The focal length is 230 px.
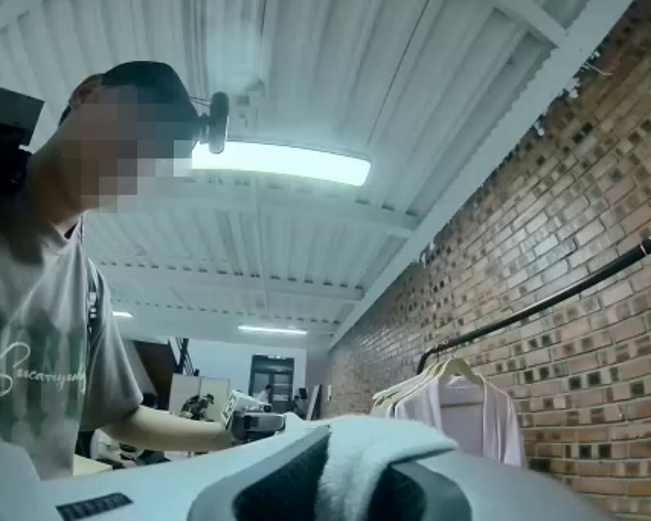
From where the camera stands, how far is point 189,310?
4.10 metres

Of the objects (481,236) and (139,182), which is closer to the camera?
(481,236)

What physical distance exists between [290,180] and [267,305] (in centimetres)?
232.2

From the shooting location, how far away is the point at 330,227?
2.32 m

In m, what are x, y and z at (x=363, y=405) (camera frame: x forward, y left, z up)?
(2.281, -0.445, -1.673)

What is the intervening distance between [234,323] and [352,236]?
10.102 ft

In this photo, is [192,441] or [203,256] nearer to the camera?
[192,441]

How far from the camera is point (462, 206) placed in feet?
4.44

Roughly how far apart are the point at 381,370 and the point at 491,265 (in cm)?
150.0

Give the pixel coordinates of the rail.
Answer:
[604, 270]

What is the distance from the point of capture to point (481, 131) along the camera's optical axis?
53.58 inches

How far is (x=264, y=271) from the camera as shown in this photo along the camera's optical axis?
9.756 feet

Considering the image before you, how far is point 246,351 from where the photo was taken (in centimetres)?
519.1

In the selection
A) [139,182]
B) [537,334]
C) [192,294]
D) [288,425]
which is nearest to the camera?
[288,425]

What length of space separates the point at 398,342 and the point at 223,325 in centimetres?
354.4

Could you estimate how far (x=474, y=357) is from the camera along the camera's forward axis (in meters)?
0.99

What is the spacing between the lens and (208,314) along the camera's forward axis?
4134mm

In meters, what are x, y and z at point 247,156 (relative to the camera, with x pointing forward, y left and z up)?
(1.222, 0.417, 0.579)

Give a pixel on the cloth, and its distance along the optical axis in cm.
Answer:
[352,489], 6.3 cm
